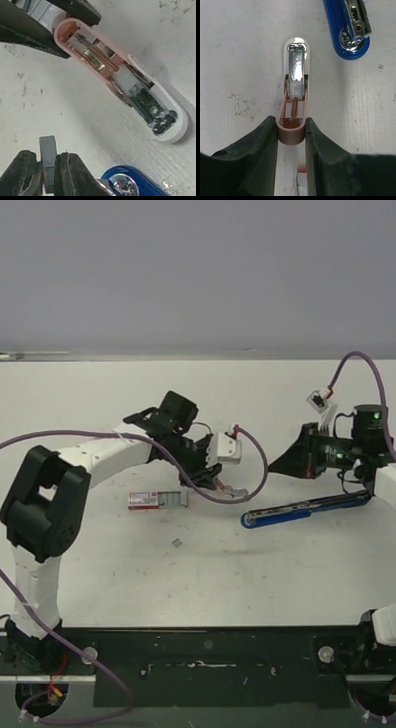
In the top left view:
Quick one: depth of the short grey staple strip near <47, 151>? Measure in cm. -> 14.7 centimeters.
Estimate the distance from the camera to the spot at pixel <179, 74>. Measure in cm. -> 28.8 centimeters.
Does the camera see the spot at pixel <53, 106> from a shorter distance than the spot at pixel <77, 47>? Yes or no? -> No.
Range to the spot at pixel <102, 88>? Measure in cm. -> 32.0 centimeters.
Camera-to-spot at pixel <144, 161> range? Measure in cm. -> 28.8 centimeters.
